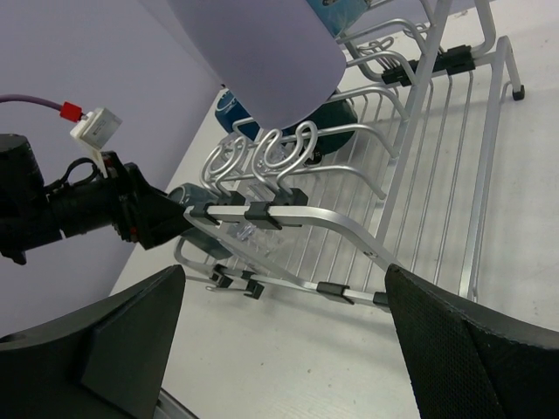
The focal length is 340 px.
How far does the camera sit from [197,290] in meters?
0.605

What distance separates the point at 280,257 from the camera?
0.516 meters

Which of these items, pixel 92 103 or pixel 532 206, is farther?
pixel 92 103

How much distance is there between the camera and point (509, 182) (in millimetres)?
364

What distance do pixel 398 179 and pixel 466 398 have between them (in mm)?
149

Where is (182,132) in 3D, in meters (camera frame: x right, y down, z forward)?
(-0.290, -0.230, 0.954)

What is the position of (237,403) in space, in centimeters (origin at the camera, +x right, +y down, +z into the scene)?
(-6.4, 24.6, 44.5)

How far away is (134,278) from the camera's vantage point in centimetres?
76.4

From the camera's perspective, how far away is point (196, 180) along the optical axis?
80.0cm

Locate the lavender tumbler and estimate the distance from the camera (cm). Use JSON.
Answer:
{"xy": [252, 44], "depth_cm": 19.0}

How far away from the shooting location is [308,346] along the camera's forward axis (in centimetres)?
42.1

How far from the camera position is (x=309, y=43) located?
200 millimetres

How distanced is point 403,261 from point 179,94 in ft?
2.616

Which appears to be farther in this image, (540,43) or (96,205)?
(540,43)

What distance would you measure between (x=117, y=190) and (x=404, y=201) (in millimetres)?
342

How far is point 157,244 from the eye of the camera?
41.3 cm

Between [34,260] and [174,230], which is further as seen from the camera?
[34,260]

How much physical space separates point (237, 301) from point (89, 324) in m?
0.471
